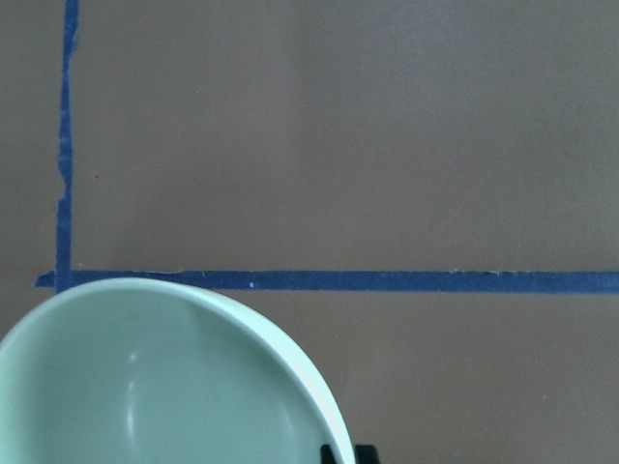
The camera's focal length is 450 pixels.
1. How far from pixel (256, 279) is pixel (78, 307)? [inches] A rough figure will do.
Roughly 3 inches.
2. Depth reading at pixel (195, 163)? [inches] A rough figure will do.
Roughly 10 inches.
3. From the camera, how far is pixel (78, 307)? [inches] A rough figure will do.
Roughly 7 inches.
4. What's the length of the vector from pixel (42, 335) to pixel (126, 244)? [inches] A rough figure will do.
Roughly 3 inches.
5. Is the camera more than 15 inches away from pixel (110, 326)? Answer yes or no.
No.
6. Estimate depth: pixel (42, 335). [inches] A rough figure will do.
Roughly 7 inches.
